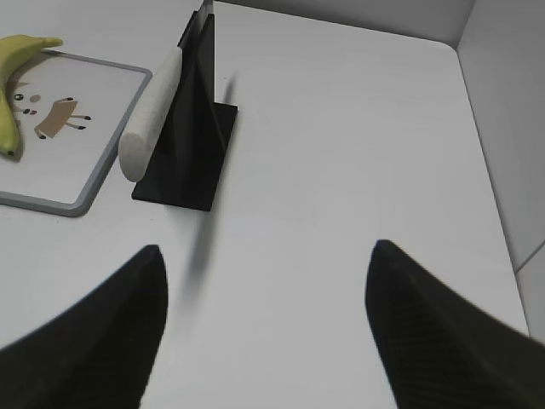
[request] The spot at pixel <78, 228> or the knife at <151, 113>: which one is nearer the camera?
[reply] The knife at <151, 113>
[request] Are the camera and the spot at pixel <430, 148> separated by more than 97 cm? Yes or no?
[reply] No
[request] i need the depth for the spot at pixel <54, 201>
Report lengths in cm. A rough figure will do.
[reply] 38 cm
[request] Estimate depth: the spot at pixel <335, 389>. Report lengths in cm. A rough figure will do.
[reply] 32 cm
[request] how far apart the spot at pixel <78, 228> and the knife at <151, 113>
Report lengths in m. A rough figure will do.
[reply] 0.16 m
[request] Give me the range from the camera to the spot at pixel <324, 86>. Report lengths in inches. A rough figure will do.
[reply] 22 in
